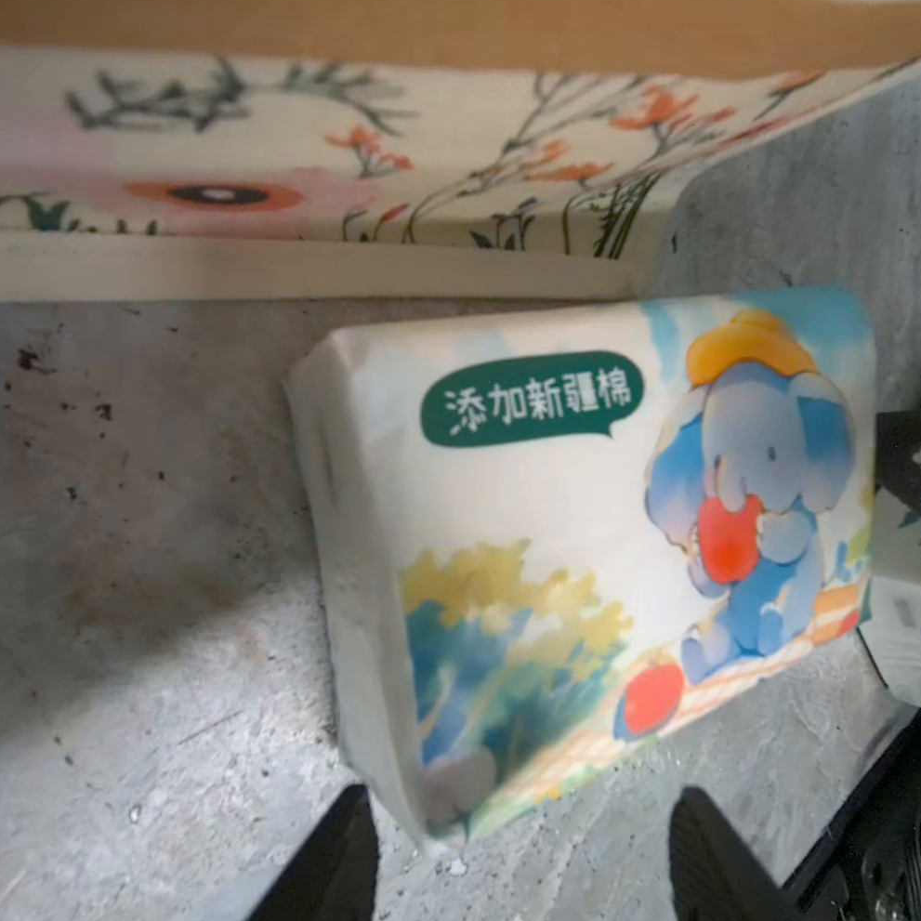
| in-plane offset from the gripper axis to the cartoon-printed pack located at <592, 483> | Right by 1.3 cm, up by 2.9 cm. |
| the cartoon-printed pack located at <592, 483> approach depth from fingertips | 4.1 cm. |
